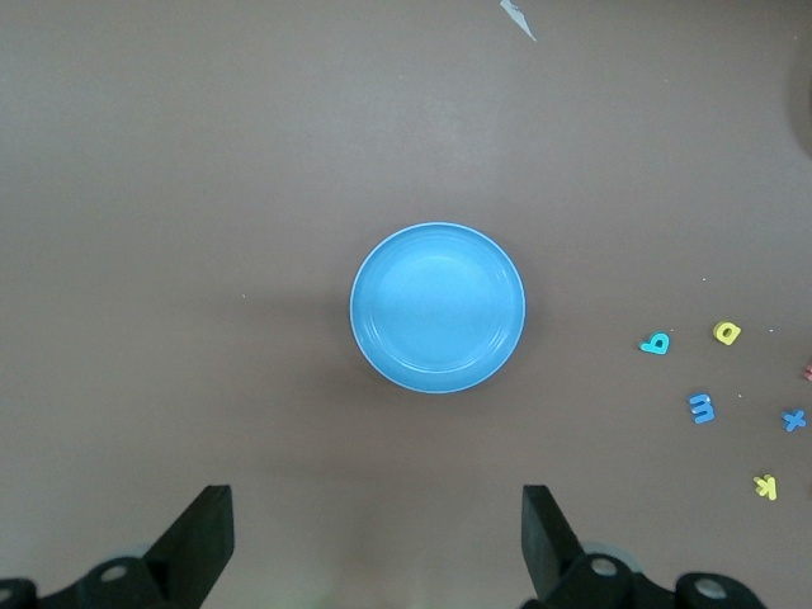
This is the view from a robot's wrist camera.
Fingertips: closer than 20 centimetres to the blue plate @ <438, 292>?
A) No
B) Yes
A)
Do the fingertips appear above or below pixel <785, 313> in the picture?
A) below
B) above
A)
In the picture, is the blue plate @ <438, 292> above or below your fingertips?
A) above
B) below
A)
